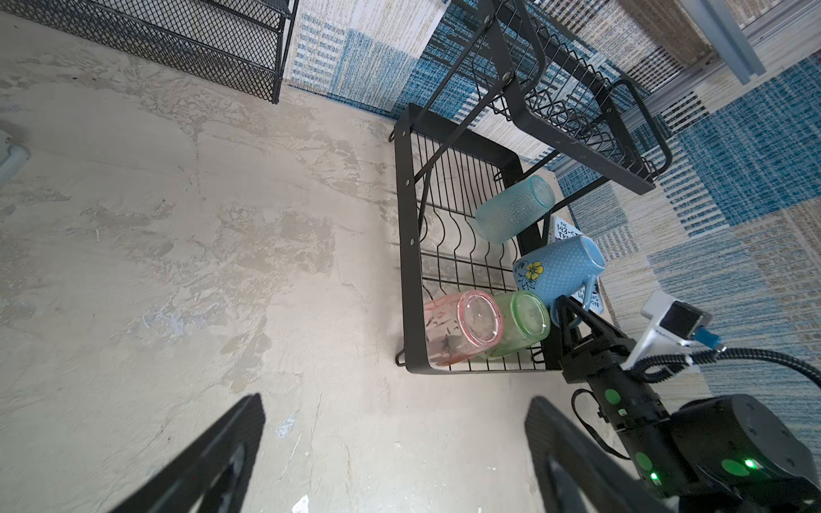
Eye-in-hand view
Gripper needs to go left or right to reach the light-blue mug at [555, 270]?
right
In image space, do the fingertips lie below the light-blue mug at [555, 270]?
yes
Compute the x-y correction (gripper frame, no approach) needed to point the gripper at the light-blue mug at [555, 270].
right 234mm, down 129mm
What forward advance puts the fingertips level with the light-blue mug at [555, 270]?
301mm
